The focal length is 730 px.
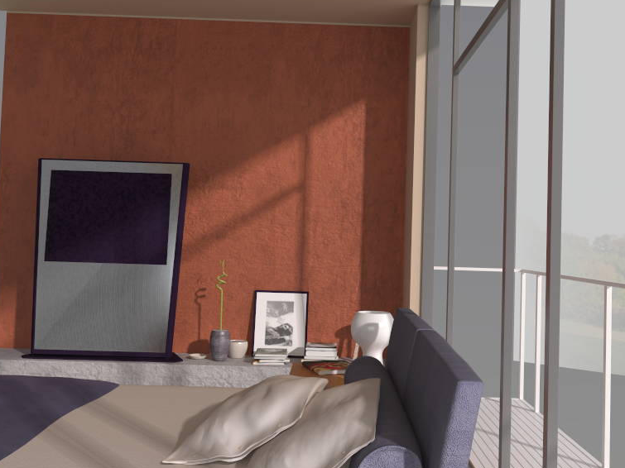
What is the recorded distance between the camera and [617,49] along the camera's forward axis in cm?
2119

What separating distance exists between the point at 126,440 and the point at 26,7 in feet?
16.2

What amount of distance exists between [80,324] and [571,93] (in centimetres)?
1959

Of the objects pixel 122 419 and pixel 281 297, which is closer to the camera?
pixel 122 419

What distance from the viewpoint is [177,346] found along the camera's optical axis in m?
6.33

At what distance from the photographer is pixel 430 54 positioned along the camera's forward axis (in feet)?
18.7

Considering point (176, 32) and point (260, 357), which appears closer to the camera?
point (260, 357)

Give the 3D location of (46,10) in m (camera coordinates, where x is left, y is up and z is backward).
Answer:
(2.27, 1.92, -6.34)

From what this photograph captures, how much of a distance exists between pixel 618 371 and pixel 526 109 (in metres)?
8.47

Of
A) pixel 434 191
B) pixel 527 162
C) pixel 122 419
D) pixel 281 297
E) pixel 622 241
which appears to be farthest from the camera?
pixel 527 162

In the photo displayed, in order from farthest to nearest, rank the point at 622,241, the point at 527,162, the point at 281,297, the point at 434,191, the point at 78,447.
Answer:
the point at 527,162 → the point at 622,241 → the point at 281,297 → the point at 434,191 → the point at 78,447

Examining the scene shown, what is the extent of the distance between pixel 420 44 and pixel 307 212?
1.70m

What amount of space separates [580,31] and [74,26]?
62.8 ft

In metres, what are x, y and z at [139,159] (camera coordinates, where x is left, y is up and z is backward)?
(1.48, 0.65, -6.36)

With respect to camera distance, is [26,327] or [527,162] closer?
[26,327]

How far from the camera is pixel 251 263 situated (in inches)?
249

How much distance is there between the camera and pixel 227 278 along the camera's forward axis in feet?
20.8

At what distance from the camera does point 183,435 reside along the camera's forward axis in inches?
102

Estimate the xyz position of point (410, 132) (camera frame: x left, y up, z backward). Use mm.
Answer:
(-812, 844, -6048)

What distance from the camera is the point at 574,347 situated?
71.8ft

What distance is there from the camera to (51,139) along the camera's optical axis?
638 cm

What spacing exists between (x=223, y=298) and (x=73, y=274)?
122 cm

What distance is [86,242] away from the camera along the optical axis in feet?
19.4
